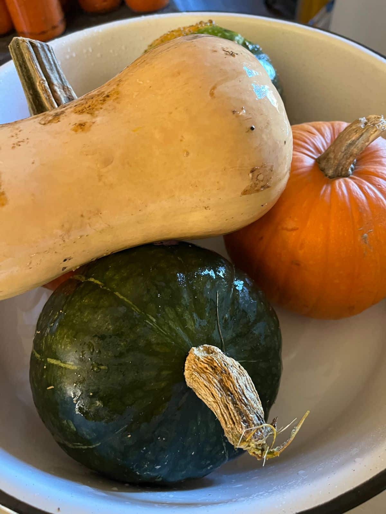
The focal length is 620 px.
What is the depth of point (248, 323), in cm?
42.7
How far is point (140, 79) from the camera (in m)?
0.420
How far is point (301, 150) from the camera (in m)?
0.507
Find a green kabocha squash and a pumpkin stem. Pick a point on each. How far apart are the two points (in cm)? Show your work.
Green kabocha squash: at (147, 364), depth ~ 39.2 cm
Pumpkin stem: at (233, 401), depth ~ 37.5 cm
Gap across the image ~ 5.7 cm
Depth gap = 39.2 - 37.5 = 1.7 cm
Straight-line distance = sqrt(gap across the image**2 + depth gap**2) = sqrt(5.7**2 + 1.7**2) = 5.9 cm
